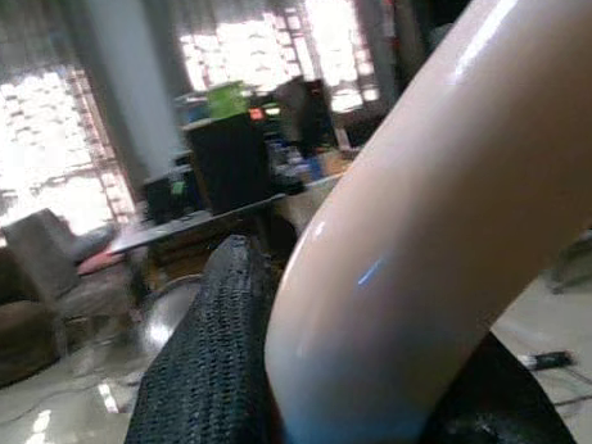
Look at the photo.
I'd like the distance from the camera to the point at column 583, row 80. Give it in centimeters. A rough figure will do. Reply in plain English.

The camera is separated from the point at column 583, row 80 by 7 cm.

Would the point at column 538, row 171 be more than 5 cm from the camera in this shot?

Yes

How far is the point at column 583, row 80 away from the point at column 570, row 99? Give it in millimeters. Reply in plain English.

As the crow flies, the point at column 583, row 80 to the point at column 570, row 99 is 3 mm.

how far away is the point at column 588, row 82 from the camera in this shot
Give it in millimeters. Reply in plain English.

The depth of the point at column 588, row 82 is 68 mm.

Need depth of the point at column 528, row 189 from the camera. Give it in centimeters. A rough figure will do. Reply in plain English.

The range from the camera to the point at column 528, row 189 is 7 cm.

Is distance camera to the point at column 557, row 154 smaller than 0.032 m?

No

